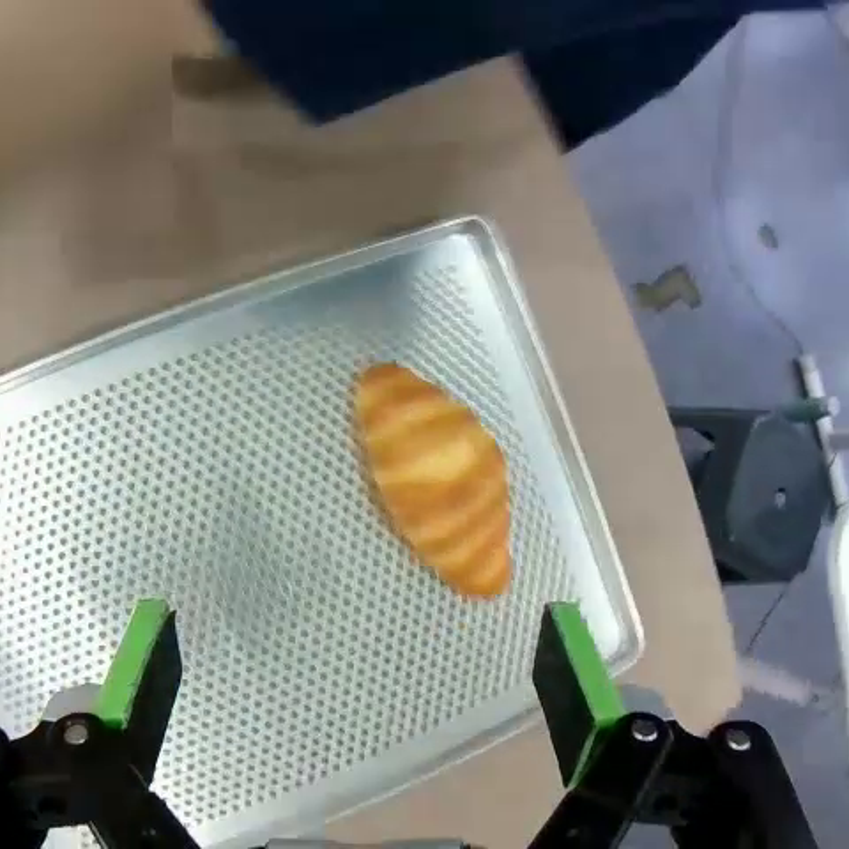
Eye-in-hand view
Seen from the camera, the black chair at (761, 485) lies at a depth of 0.960 meters.
